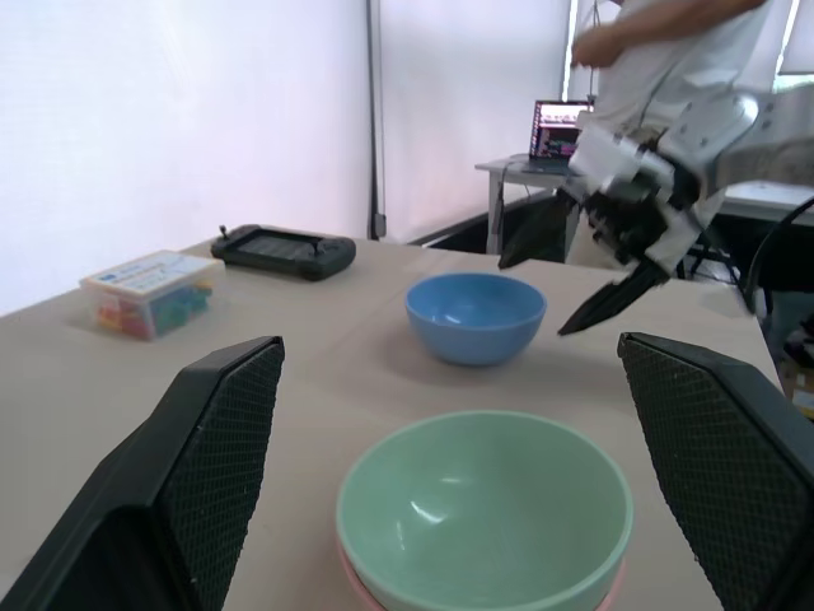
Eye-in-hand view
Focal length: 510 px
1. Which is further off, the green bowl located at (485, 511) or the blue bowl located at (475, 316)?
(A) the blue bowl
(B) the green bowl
(A) the blue bowl
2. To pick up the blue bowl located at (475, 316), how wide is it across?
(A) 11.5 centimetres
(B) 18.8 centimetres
(A) 11.5 centimetres
